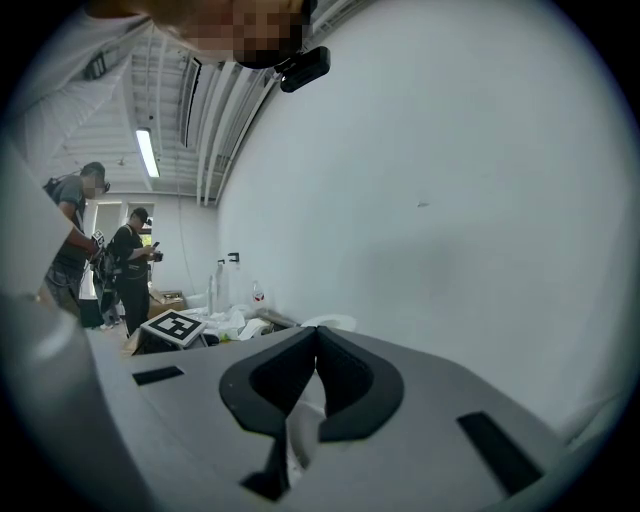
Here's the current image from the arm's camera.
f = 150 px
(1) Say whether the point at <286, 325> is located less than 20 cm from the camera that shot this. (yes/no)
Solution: No.
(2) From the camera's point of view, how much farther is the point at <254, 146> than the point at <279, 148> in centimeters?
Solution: 30.8 cm.
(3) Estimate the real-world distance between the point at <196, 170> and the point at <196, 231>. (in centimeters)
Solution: 160.1 cm.
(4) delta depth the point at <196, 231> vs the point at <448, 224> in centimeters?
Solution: 259.1 cm.
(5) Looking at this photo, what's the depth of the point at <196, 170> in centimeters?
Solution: 178.9 cm.
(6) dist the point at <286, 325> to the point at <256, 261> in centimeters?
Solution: 66.6 cm.
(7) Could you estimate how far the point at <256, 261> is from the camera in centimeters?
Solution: 102.0 cm.
